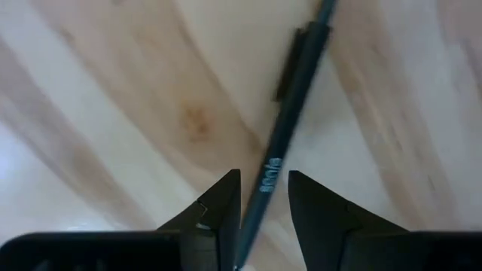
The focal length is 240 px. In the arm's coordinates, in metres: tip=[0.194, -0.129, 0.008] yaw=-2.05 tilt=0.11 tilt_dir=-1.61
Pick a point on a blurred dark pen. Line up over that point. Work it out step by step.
Blurred dark pen: at (282, 147)
Spot straight below the gripper: (263, 173)
Offset right in the picture ~ 0.009 m
Offset up in the picture ~ 0.014 m
Picture right, in the arm's axes = (cos(yaw), sin(yaw)) = (cos(-2.05), sin(-2.05)) = (-0.461, -0.887)
Picture up, in the arm's axes = (-sin(yaw), cos(yaw)) = (0.887, -0.461)
Move = offset right * picture right + offset up * picture up = 0.009 * (-0.461, -0.887) + 0.014 * (0.887, -0.461) = (0.008, -0.014) m
Goal = tip + move = (0.194, -0.129) + (0.008, -0.014) = (0.202, -0.143) m
Length of the move = sqrt(0.008**2 + (-0.014)**2) = 0.016 m
Lined up already (within 0.02 m)? 0.016 < 0.02, so yes
